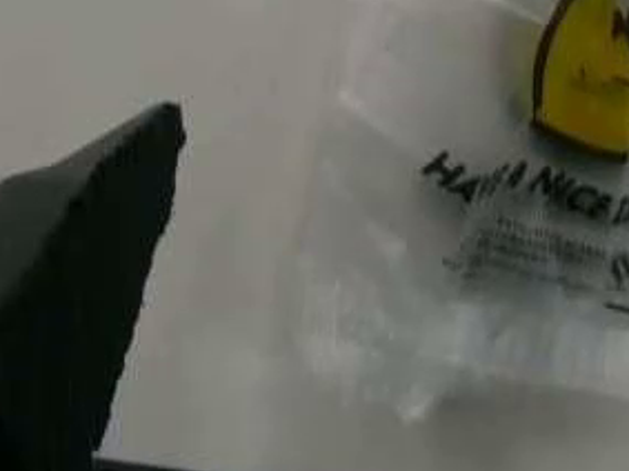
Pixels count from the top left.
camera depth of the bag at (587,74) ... 39.4 cm
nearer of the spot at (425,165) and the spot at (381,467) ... the spot at (425,165)
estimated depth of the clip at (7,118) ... not in frame
